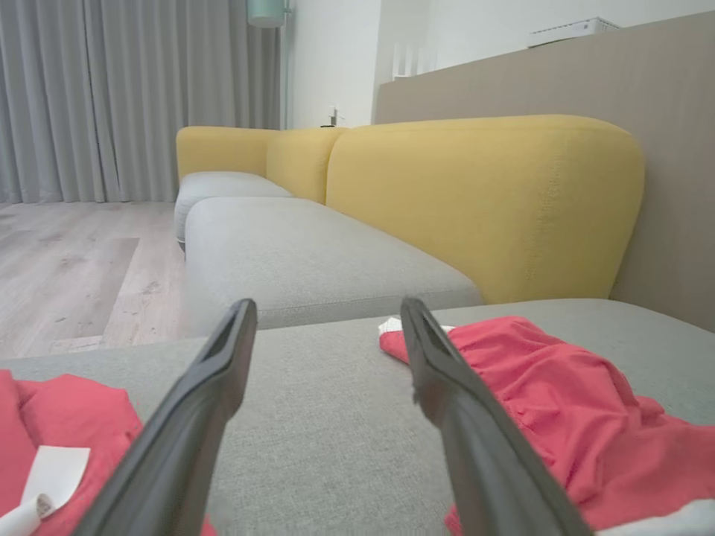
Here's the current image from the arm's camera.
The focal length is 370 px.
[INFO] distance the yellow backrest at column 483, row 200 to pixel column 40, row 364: 2.7 feet
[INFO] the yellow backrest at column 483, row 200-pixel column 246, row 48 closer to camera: the yellow backrest at column 483, row 200
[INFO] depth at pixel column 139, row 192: 10.3 feet
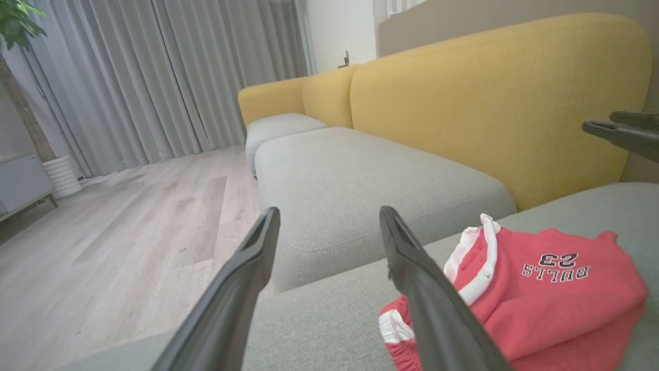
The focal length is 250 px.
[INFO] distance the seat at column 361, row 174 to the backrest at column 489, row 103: 1.2 feet
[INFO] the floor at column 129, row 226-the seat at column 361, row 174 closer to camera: the seat
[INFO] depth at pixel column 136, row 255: 3.9 feet
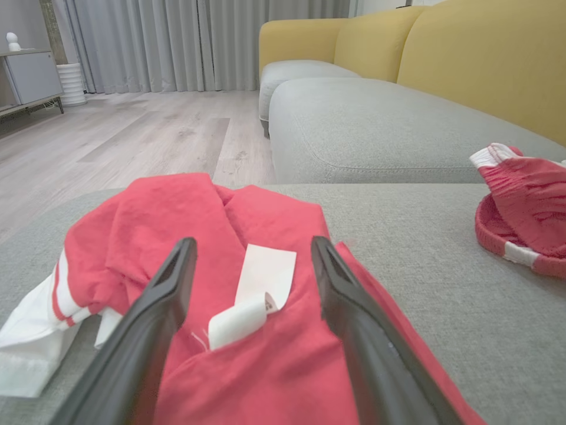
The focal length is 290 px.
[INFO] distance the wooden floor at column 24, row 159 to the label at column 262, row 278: 6.2 feet
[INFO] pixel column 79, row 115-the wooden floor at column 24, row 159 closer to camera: the wooden floor at column 24, row 159
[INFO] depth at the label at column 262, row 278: 0.4 feet
